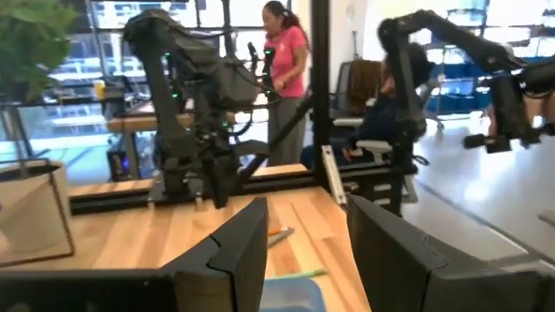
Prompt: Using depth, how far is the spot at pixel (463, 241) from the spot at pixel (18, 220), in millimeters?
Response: roughly 2194 mm

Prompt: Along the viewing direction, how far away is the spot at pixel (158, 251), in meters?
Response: Its depth is about 0.541 m.

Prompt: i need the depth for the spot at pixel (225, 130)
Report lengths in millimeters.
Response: 505 mm, roughly.

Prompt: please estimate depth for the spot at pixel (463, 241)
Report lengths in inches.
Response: About 75.2 in.

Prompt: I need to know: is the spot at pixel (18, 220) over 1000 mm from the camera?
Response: no

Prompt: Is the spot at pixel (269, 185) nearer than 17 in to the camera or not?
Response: no

